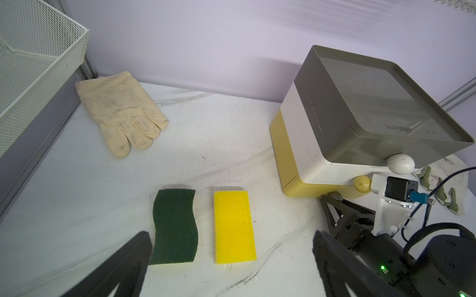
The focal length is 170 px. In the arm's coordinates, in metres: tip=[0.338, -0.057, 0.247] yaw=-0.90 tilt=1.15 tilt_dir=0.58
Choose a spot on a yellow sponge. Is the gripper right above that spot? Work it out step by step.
Yellow sponge: at (235, 249)
Where the gripper would land: (205, 271)
Offset right in the picture ≈ 0.047 m
Offset up in the picture ≈ 0.028 m
Picture right, in the arm's axes = (cos(yaw), sin(yaw)) = (cos(-0.90), sin(-0.90)) = (0.622, -0.783)
Picture up, in the arm's axes = (-sin(yaw), cos(yaw)) = (0.783, 0.622)
Move = offset right × picture right + offset up × picture up = 0.047 × (0.622, -0.783) + 0.028 × (0.783, 0.622) = (0.051, -0.019) m
New position = tip + move = (0.338, -0.057) + (0.051, -0.019) = (0.389, -0.076) m
Distance to move = √(0.051² + (-0.019)²) = 0.054 m
Lined up (within 0.02 m)? 0.054 ≥ 0.02, so no
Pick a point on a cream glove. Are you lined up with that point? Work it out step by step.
Cream glove: at (119, 104)
Where the gripper would land: (205, 271)
Offset right in the picture ≈ -0.242 m
Offset up in the picture ≈ 0.308 m
Picture right, in the arm's axes = (cos(yaw), sin(yaw)) = (cos(-0.90), sin(-0.90)) = (0.622, -0.783)
Picture up, in the arm's axes = (-sin(yaw), cos(yaw)) = (0.783, 0.622)
Move = offset right × picture right + offset up × picture up = -0.242 × (0.622, -0.783) + 0.308 × (0.783, 0.622) = (0.091, 0.381) m
New position = tip + move = (0.338, -0.057) + (0.091, 0.381) = (0.429, 0.324) m
Distance to move = √(0.091² + 0.381²) = 0.392 m
Lined up (within 0.02 m)? 0.392 ≥ 0.02, so no
